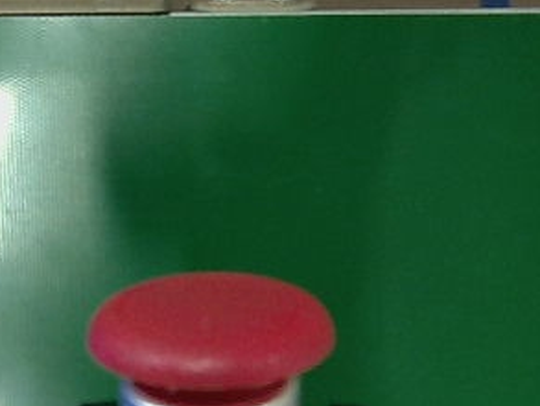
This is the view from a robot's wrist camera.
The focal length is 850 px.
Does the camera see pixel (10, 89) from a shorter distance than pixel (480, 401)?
Yes.
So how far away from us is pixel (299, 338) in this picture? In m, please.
Close to 0.150 m.
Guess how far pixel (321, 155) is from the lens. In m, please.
Somewhere near 0.235 m.
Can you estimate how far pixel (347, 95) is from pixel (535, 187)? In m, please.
0.058 m
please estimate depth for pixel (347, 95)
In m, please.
Estimated at 0.233 m.
